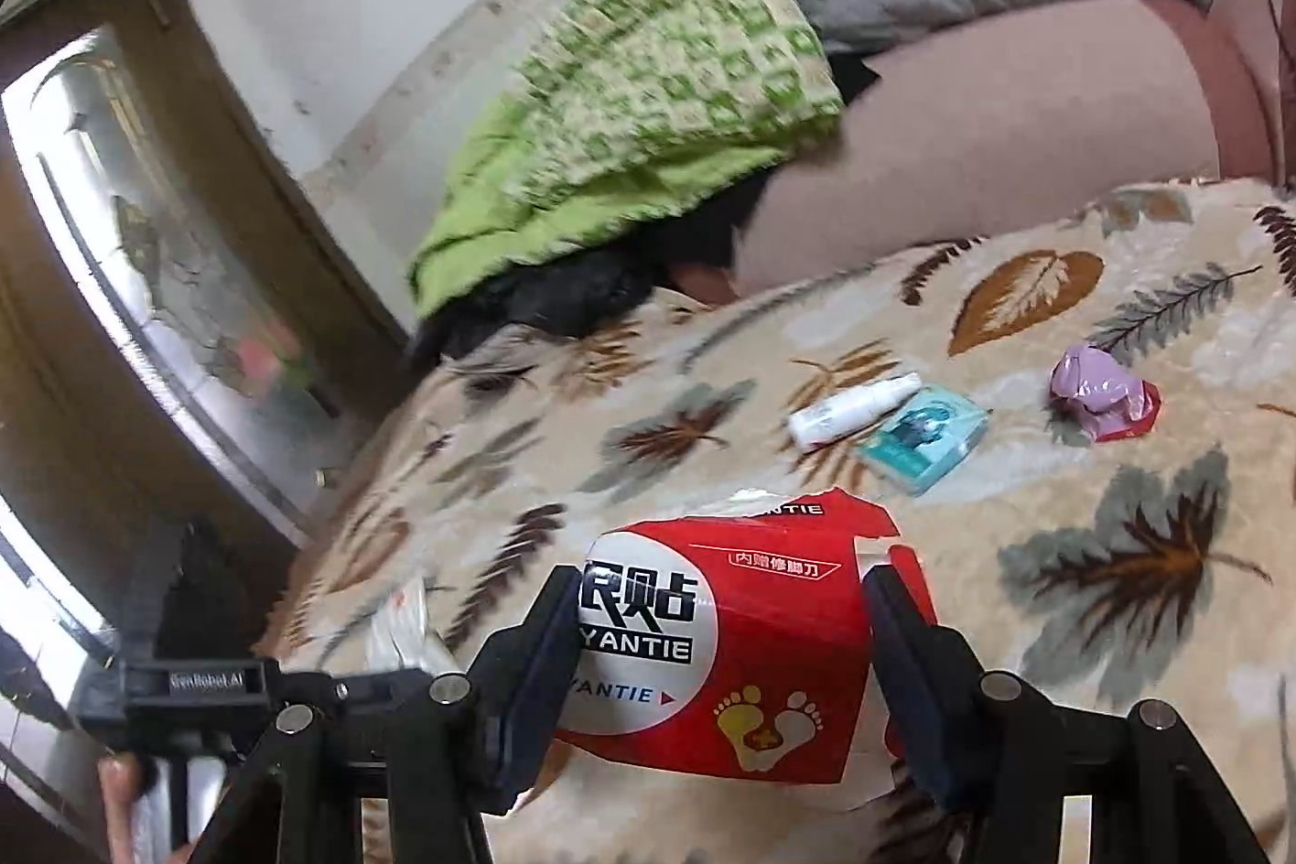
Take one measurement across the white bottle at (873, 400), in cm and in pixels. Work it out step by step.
True size ≈ 10.3 cm
Opposite edges: (792, 436), (921, 379)
Size in the image = sqrt((921 - 792)^2 + (436 - 379)^2) = 141 px
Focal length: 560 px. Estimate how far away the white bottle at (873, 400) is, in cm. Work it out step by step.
Distance from the camera = focal length * true size / size in the image = 560 * 10.3 / 141 = 40.9 cm
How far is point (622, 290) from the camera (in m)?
0.68
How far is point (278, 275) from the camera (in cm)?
95.7
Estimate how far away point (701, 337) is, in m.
0.62
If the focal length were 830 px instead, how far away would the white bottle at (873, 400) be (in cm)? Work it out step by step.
Distance from the camera = focal length * true size / size in the image = 830 * 10.3 / 141 = 60.6 cm
